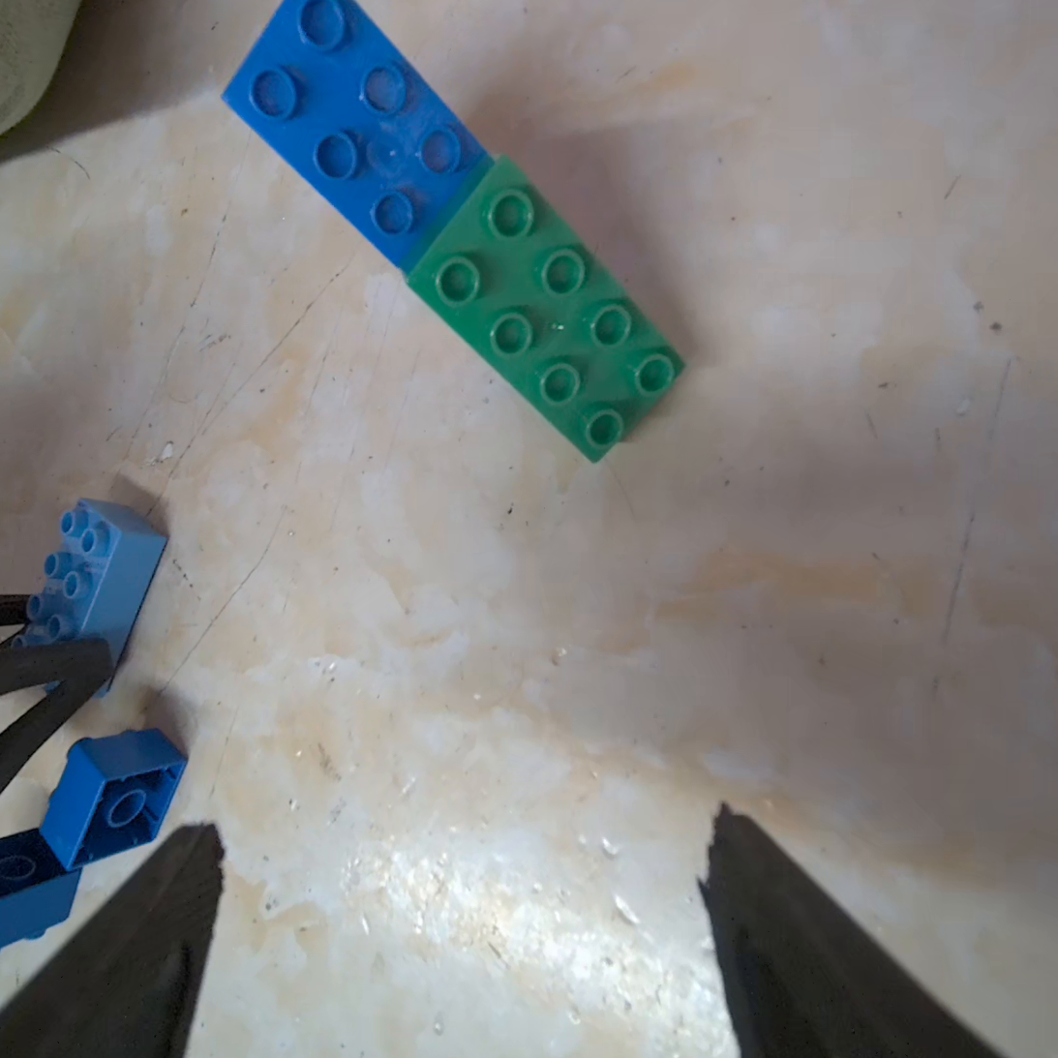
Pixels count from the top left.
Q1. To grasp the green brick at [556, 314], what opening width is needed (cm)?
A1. Around 3.2 cm across.

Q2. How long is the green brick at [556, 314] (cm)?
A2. close to 6.6 cm

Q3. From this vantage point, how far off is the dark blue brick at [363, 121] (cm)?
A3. The camera is 14.3 cm from the dark blue brick at [363, 121].

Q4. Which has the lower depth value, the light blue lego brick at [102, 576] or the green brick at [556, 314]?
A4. I'd say the green brick.

